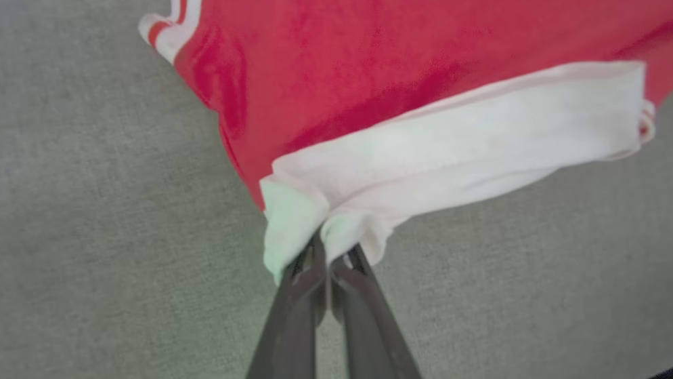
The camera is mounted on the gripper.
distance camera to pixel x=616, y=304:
17.8cm.
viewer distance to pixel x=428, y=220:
16.3cm.
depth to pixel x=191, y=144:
14.0cm.
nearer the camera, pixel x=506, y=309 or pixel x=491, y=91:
Pixel x=491, y=91.
